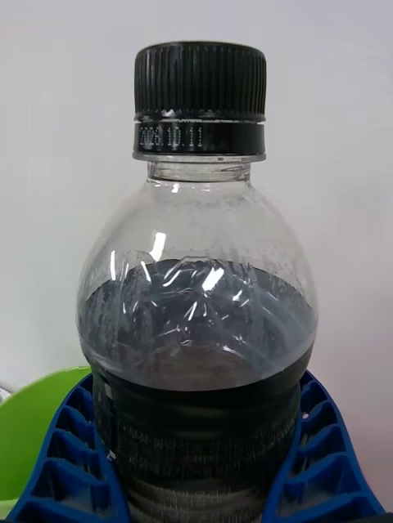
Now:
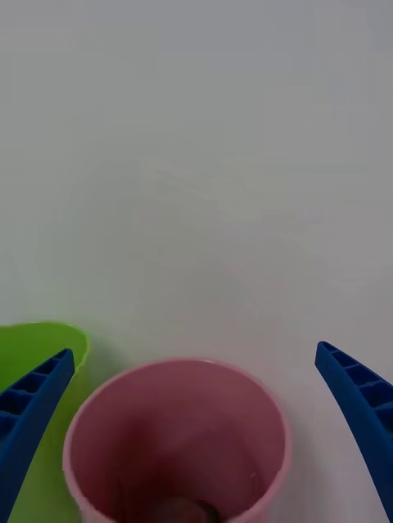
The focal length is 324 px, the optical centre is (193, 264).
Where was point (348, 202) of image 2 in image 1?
out of view
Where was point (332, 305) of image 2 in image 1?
out of view
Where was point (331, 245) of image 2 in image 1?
out of view
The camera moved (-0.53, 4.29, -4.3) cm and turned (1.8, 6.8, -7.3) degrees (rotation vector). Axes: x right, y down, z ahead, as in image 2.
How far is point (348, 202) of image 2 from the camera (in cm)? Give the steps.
In image 1: out of view, so can't triangulate
Depth by eye ≈ 24.6 cm
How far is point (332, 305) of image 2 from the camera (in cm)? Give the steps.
In image 1: out of view, so can't triangulate
Depth by eye ≈ 27.3 cm
